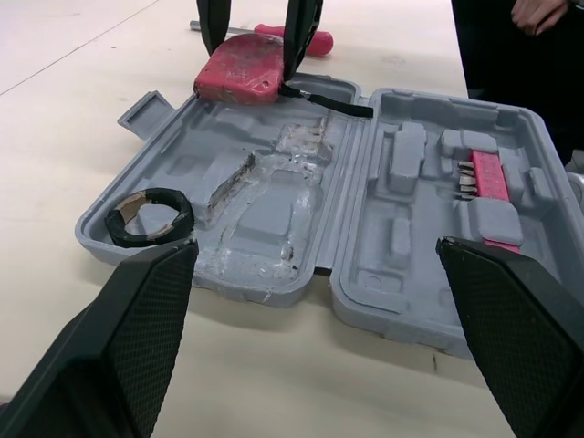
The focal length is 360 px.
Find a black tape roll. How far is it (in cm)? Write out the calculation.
Position in the image: (124, 212)
Edges: (107, 228), (191, 207)
Apparent size = sqrt((191 - 107)**2 + (228 - 207)**2) = 87 px
True size ~ 4.3 cm
Distance from the camera = focal length * true size / apparent size = 360 * 4.3 / 87 = 17.8 cm
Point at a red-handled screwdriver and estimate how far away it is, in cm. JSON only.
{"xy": [321, 45], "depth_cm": 36.0}
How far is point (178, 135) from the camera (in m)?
0.239
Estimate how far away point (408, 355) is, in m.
0.153
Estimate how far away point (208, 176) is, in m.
0.212
